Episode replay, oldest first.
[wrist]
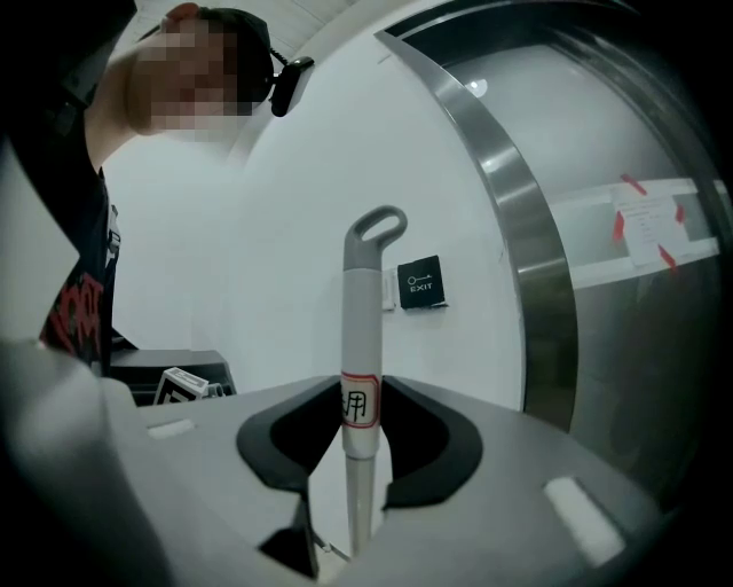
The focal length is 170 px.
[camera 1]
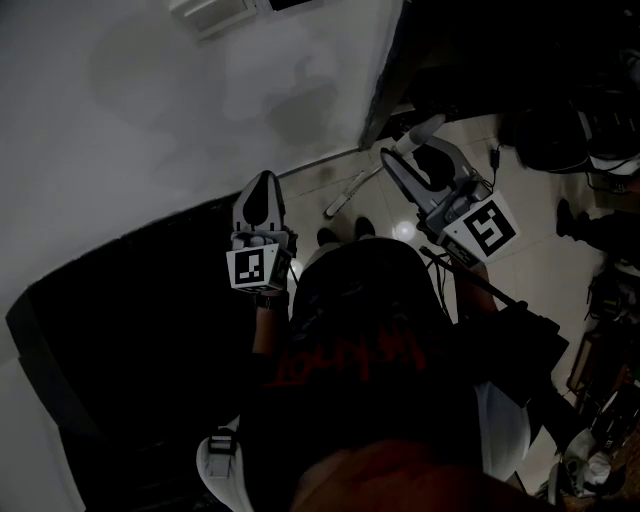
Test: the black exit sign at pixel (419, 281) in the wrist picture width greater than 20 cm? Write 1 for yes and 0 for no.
0

